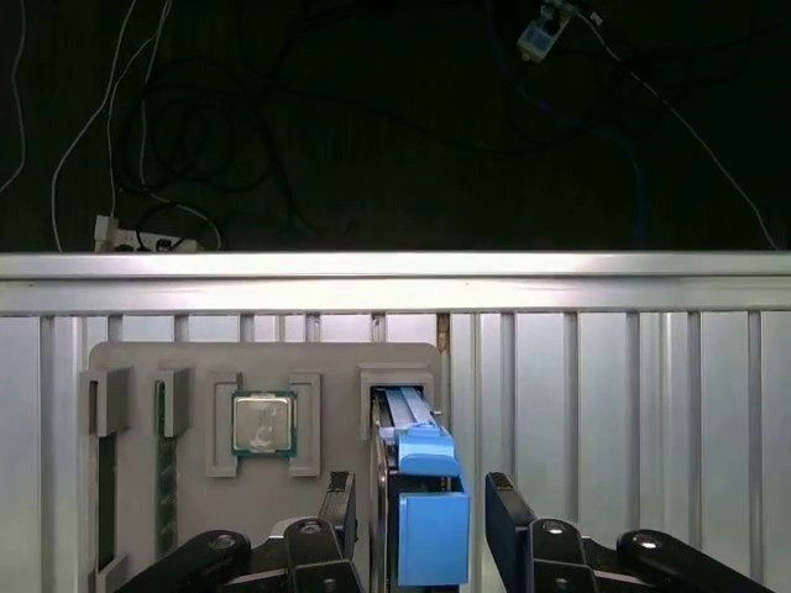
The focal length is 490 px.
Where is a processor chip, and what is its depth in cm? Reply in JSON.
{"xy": [262, 424], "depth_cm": 27.5}
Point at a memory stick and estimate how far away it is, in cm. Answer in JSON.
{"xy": [164, 483], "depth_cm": 27.0}
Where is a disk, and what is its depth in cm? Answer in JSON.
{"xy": [433, 533], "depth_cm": 14.0}
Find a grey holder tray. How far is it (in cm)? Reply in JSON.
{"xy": [137, 357], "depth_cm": 28.3}
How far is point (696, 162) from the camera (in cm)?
116.9
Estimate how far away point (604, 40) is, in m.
1.151
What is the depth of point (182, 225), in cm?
112.4
